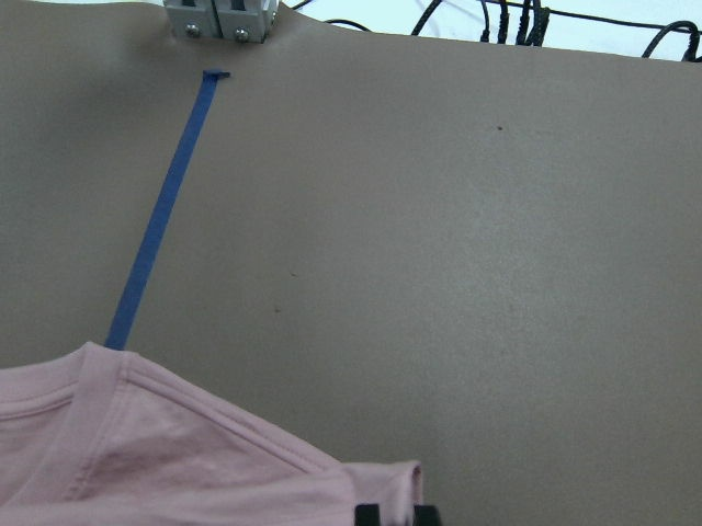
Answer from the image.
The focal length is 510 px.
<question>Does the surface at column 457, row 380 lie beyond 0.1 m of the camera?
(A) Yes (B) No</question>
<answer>A</answer>
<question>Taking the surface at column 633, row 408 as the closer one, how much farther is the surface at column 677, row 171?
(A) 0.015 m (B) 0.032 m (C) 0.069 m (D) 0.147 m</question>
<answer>C</answer>
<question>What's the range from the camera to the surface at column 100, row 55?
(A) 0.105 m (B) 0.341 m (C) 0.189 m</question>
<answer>B</answer>
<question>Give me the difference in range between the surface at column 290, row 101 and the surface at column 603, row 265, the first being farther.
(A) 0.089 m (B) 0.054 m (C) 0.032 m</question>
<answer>B</answer>
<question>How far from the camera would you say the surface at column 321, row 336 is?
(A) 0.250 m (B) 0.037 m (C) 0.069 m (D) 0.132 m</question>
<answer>A</answer>
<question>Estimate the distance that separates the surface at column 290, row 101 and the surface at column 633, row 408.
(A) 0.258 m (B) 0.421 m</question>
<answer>A</answer>
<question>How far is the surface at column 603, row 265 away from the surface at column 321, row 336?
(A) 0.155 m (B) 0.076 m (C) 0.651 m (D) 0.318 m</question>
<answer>A</answer>
